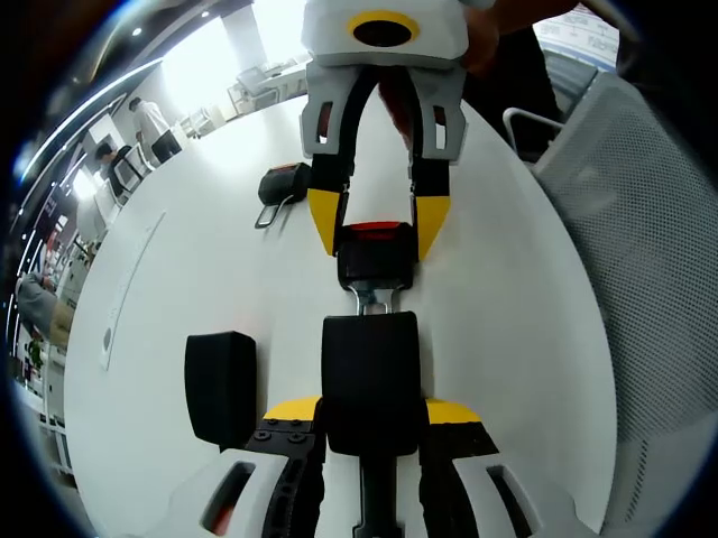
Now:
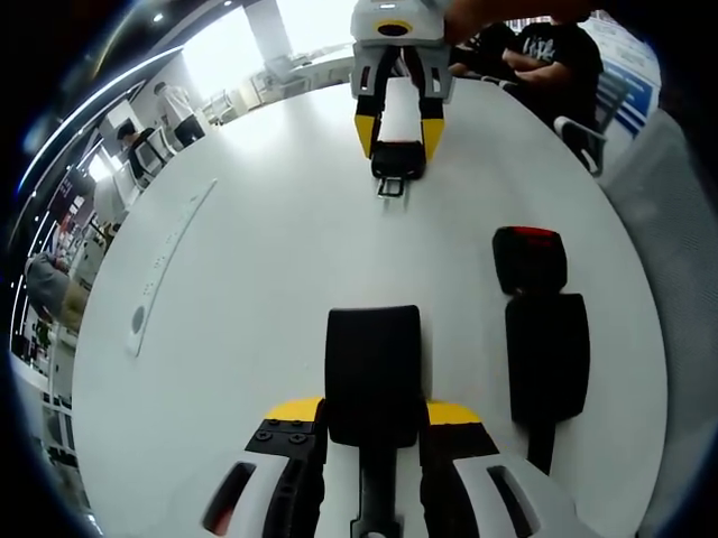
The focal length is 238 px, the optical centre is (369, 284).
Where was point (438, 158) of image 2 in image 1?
hidden
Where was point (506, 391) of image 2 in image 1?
hidden
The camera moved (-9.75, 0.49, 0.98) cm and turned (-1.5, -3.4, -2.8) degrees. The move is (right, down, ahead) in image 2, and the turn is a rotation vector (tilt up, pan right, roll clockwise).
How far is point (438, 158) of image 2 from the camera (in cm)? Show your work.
In image 1: hidden, so can't triangulate
Estimated depth ≈ 21.9 cm
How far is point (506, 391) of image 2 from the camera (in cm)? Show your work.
In image 1: hidden, so can't triangulate
Estimated depth ≈ 11.5 cm
